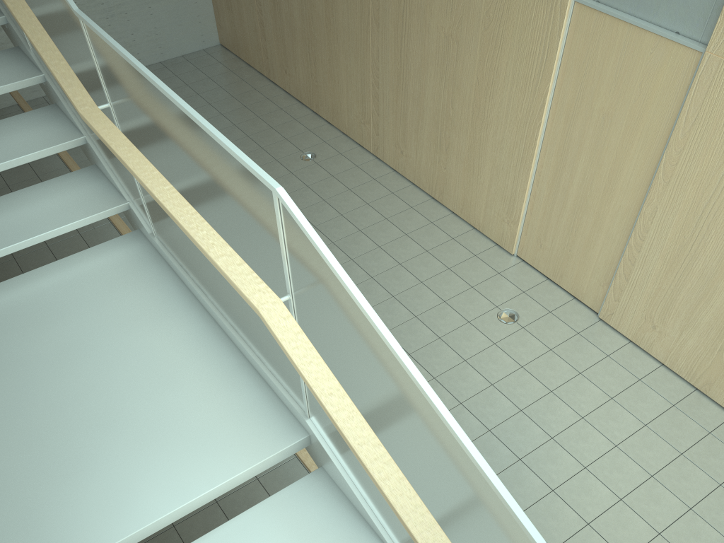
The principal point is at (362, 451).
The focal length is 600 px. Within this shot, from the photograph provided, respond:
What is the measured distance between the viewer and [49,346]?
9.28 ft

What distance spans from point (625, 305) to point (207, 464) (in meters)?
3.85

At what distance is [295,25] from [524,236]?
3808mm

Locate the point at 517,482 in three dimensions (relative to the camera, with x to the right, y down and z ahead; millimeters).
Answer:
(1085, 218, 4201)

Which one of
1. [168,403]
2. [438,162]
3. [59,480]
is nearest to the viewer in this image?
[59,480]

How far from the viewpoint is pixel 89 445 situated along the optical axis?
2.49 metres

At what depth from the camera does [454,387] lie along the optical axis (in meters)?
4.72

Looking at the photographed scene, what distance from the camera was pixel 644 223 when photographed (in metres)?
4.33

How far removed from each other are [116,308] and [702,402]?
13.6 feet

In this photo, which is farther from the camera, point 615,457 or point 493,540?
point 615,457

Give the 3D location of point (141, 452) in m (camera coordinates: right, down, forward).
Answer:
(-0.91, 0.01, 2.46)

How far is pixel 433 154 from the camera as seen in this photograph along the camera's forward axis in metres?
5.85

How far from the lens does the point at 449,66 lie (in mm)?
5137

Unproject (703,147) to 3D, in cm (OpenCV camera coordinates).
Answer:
(212, -189, 374)

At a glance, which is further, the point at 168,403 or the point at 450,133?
the point at 450,133

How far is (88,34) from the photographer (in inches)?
95.0

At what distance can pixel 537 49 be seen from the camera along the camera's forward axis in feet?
14.3

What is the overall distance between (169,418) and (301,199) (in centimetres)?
443

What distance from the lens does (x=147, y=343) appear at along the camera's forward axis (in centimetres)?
282

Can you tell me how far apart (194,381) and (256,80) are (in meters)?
6.85

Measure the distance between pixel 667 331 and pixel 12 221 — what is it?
4.45 m

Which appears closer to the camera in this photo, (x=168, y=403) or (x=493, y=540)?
(x=493, y=540)

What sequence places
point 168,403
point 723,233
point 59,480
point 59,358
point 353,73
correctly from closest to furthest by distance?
point 59,480, point 168,403, point 59,358, point 723,233, point 353,73
